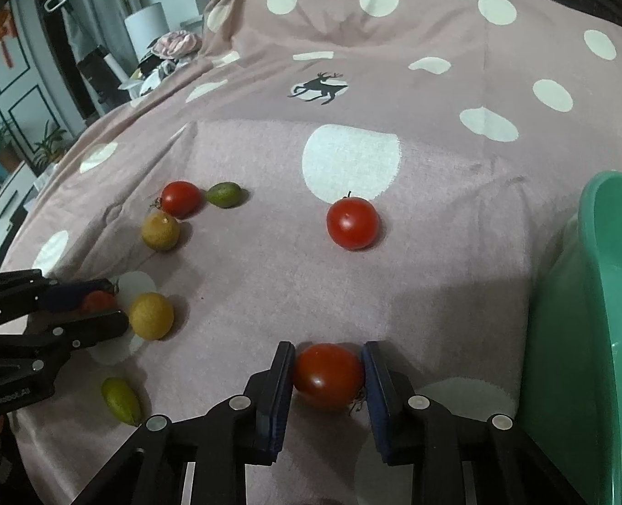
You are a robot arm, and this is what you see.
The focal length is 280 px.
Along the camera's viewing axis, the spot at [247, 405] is 7.2 cm out.
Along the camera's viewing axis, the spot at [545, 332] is 7.1 cm out.
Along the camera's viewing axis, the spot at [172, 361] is 13.3 cm out.
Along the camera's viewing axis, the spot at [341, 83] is 31.0 cm out.
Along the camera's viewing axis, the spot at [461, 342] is 9.9 cm out.
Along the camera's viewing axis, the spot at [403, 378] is 8.7 cm out.
